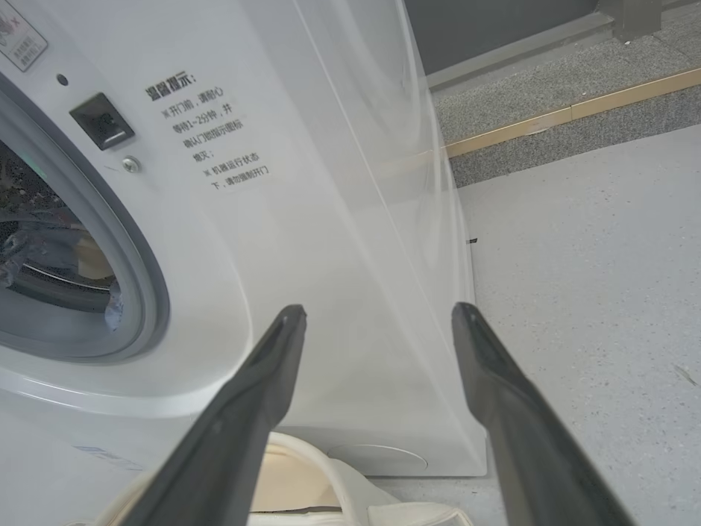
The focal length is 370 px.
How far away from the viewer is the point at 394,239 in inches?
9.01

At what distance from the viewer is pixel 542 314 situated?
0.564 m

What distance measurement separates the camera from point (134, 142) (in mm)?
192

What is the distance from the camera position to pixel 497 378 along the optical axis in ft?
0.257

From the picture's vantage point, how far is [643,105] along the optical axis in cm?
70.1

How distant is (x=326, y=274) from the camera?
21.1 cm

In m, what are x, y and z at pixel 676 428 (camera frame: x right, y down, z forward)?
(0.375, 0.191, 0.387)

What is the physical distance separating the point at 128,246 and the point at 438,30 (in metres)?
1.013

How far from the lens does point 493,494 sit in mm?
427

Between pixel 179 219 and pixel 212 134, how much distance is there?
82 mm

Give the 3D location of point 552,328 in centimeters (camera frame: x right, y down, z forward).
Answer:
(30.7, 10.1, 54.0)

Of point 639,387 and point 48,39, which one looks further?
point 639,387

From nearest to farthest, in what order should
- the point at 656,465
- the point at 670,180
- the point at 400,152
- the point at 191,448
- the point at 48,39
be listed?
the point at 191,448
the point at 48,39
the point at 400,152
the point at 656,465
the point at 670,180

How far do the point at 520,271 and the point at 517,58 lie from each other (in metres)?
0.682

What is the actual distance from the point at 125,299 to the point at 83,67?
0.180 metres

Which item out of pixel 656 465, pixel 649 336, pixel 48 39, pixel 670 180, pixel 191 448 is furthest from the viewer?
pixel 670 180

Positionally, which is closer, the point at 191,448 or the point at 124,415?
the point at 191,448

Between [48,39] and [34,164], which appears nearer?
[48,39]

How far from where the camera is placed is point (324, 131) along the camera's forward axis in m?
0.170

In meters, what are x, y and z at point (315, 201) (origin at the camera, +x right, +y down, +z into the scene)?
(-0.017, -0.029, 0.178)

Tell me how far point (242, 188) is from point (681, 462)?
0.517 meters

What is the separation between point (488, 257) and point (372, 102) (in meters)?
0.520

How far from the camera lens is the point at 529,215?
72.9 centimetres
